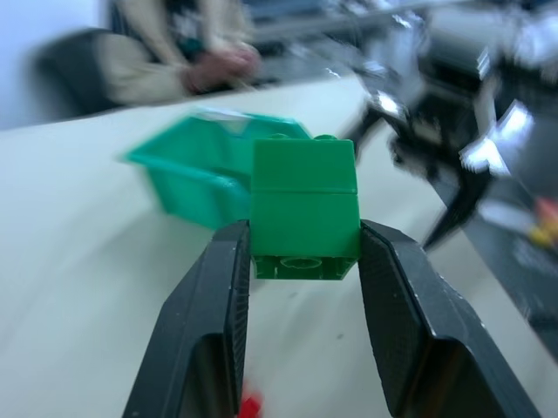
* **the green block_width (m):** 0.031
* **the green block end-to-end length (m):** 0.046
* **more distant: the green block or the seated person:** seated person
